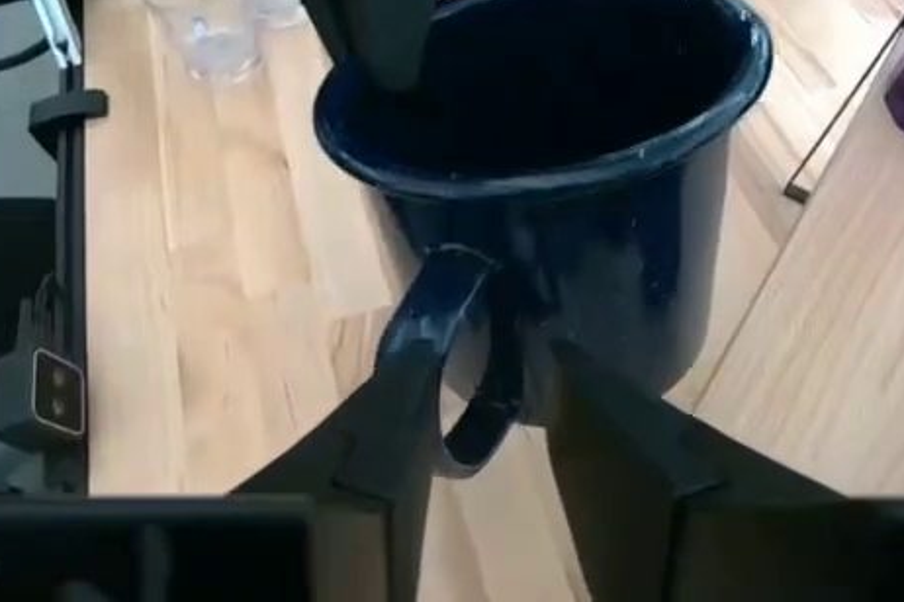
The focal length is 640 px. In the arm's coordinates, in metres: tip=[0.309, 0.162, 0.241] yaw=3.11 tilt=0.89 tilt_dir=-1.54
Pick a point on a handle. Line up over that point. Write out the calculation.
Handle: pixel (456, 296)
Going straight down, the gripper lands at: (495, 536)
Offset right in the picture ≈ -0.007 m
Offset up in the picture ≈ 0.013 m
Picture right, in the arm's axes = (cos(yaw), sin(yaw)) = (cos(3.11), sin(3.11)) = (-1.000, 0.032)
Picture up, in the arm's axes = (-sin(yaw), cos(yaw)) = (-0.032, -1.000)
Move = offset right · picture right + offset up · picture up = -0.007 · (-1.000, 0.032) + 0.013 · (-0.032, -1.000) = (0.007, -0.013) m
Target = tip + move = (0.309, 0.162) + (0.007, -0.013) = (0.316, 0.149) m
Distance to move = √(0.007² + (-0.013)²) = 0.015 m
Lined up already (within 0.02 m)? 0.015 < 0.02, so yes
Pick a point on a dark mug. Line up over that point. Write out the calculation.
Dark mug: pixel (566, 126)
Going straight down, the gripper lands at: (495, 536)
Offset right in the picture ≈ 0.026 m
Offset up in the picture ≈ 0.094 m
Picture right, in the arm's axes = (cos(yaw), sin(yaw)) = (cos(3.11), sin(3.11)) = (-1.000, 0.032)
Picture up, in the arm's axes = (-sin(yaw), cos(yaw)) = (-0.032, -1.000)
Move = offset right · picture right + offset up · picture up = 0.026 · (-1.000, 0.032) + 0.094 · (-0.032, -1.000) = (-0.029, -0.093) m
Target = tip + move = (0.309, 0.162) + (-0.029, -0.093) = (0.280, 0.069) m
Distance to move = √((-0.029)² + (-0.093)²) = 0.097 m
Lined up already (within 0.02 m)? 0.097 ≥ 0.02, so no
